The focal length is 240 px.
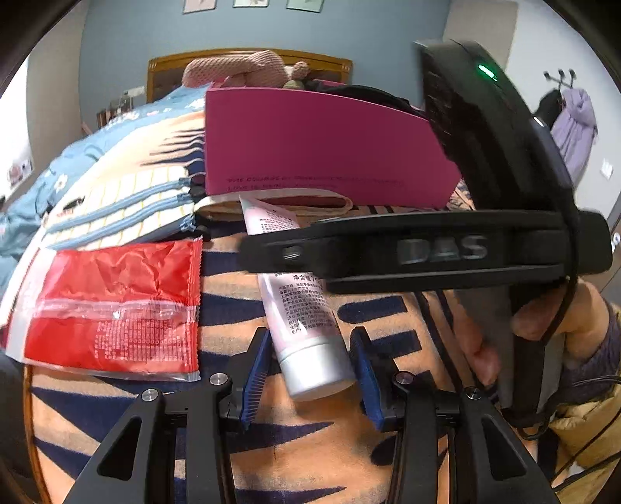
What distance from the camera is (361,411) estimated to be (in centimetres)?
10.7

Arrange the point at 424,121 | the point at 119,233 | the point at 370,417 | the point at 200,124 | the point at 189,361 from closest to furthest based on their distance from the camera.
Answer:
the point at 370,417 → the point at 189,361 → the point at 119,233 → the point at 424,121 → the point at 200,124

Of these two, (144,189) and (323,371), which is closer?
(323,371)

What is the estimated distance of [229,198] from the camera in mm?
176

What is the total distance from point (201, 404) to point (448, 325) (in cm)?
16.4

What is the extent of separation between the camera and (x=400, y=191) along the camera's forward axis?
23.4cm

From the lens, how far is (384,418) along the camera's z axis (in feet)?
0.205

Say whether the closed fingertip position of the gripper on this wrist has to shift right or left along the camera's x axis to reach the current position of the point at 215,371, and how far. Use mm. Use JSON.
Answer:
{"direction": "left", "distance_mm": 48}

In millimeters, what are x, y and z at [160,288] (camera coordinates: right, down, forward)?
(-89, 9, 121)

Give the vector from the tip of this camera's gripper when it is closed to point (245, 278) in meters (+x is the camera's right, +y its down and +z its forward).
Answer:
(-0.043, -0.032, 0.020)

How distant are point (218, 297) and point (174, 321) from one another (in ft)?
0.104

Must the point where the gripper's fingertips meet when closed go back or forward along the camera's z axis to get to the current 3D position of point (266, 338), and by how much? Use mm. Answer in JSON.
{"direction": "back", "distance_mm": 24}

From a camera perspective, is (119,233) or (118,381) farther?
(119,233)

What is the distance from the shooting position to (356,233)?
2.37 inches

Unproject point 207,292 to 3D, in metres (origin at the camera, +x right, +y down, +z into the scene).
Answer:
(-0.064, 0.012, 0.138)

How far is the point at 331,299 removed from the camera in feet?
0.496

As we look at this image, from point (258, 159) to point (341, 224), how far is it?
0.448ft

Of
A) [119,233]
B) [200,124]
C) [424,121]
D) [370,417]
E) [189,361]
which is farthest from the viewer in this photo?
[200,124]

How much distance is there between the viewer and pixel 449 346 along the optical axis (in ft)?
0.464

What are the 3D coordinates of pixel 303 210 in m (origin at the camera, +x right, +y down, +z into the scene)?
(-0.007, -0.055, 0.202)

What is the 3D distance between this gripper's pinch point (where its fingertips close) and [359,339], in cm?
3.4

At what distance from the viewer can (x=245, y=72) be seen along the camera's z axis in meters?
0.186

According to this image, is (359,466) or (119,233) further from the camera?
(119,233)

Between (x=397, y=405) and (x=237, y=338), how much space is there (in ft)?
0.292

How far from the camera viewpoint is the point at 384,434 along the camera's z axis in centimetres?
10.0

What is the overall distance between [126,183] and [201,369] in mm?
219

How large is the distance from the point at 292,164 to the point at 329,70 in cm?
206.0
